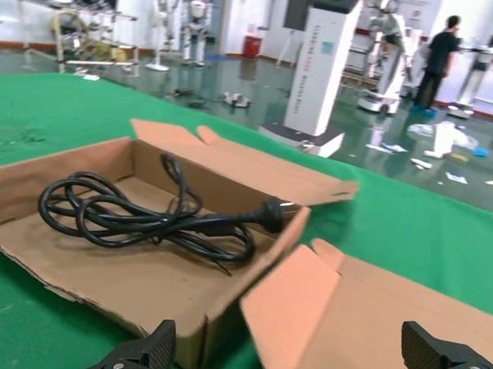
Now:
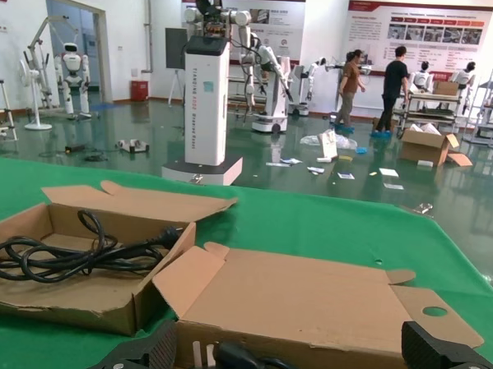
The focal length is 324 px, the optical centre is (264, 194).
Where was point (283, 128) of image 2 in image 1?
[392, 110]
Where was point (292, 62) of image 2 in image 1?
[420, 37]
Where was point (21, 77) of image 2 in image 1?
[151, 18]
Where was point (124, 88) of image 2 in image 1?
[238, 42]
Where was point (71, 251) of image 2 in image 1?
[141, 210]
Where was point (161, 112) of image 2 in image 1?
[268, 71]
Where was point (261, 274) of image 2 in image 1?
[399, 318]
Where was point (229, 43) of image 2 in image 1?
[362, 0]
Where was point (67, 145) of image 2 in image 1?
[177, 89]
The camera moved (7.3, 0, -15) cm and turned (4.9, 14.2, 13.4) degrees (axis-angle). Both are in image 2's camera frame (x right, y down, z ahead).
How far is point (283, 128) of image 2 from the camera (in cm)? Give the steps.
In image 1: (392, 110)
Lens distortion: small
Without the rotation = (392, 110) rotated by (-4.9, -14.2, -13.4) degrees = (287, 126)
Disparity in x = 287 - 283 = 4 px, too small to triangulate
Depth by eye ~ 579.5 cm
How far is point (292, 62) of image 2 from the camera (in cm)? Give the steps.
In image 1: (420, 37)
Lens distortion: small
Without the rotation = (420, 37) rotated by (-4.9, -14.2, -13.4) degrees = (294, 60)
Disparity in x = 294 - 292 = 2 px, too small to triangulate
Depth by eye ~ 661.6 cm
